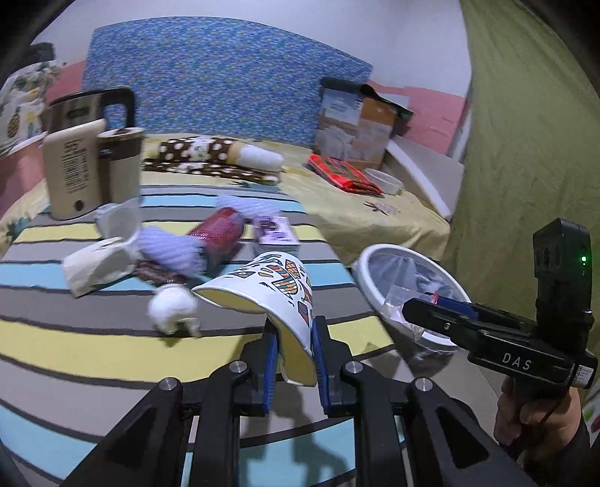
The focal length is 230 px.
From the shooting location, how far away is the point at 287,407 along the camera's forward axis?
158mm

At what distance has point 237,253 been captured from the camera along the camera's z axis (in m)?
0.299

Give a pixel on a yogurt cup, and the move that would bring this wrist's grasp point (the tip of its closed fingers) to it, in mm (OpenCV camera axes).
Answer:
(118, 221), offset (-225, -86, 93)

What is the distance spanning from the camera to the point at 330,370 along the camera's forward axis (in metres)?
0.078

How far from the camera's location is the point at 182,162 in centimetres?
67.5

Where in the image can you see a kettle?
[77,111]

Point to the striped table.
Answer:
(94, 348)

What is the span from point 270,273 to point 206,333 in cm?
11.3

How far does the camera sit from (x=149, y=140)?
36.56 inches

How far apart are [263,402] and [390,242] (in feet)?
2.794

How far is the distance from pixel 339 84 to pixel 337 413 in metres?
1.488

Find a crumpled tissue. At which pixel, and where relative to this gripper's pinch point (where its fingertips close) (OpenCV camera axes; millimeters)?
(173, 305), offset (-100, 0, 35)

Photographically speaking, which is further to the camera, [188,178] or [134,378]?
[188,178]

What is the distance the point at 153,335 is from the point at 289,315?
150 millimetres

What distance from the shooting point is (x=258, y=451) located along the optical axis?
0.122 metres

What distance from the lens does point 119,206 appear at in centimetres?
21.8

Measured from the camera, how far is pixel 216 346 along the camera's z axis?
0.615ft

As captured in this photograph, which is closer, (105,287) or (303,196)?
(105,287)

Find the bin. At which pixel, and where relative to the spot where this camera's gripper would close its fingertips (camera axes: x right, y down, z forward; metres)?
[366,262], offset (0.108, -0.034, 0.221)

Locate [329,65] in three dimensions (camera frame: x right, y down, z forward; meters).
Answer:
(0.220, -1.346, 1.135)

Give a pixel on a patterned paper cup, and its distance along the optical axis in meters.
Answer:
[278,290], 0.114 meters

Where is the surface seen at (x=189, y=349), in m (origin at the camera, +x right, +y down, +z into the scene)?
(-0.094, 0.076, 0.176)

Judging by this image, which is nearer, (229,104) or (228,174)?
(228,174)
